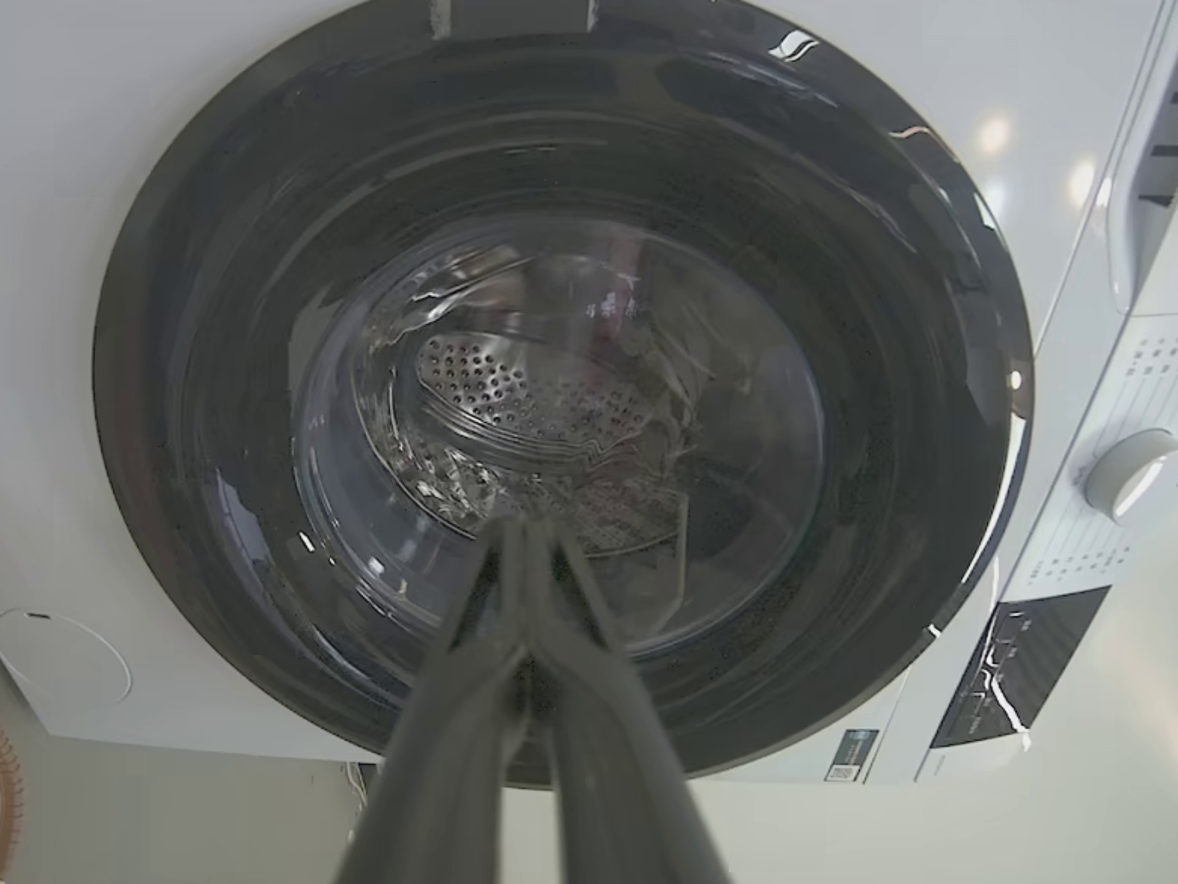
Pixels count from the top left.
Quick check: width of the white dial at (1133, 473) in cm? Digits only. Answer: 4.8
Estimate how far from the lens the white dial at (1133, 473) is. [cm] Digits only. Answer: 34.9
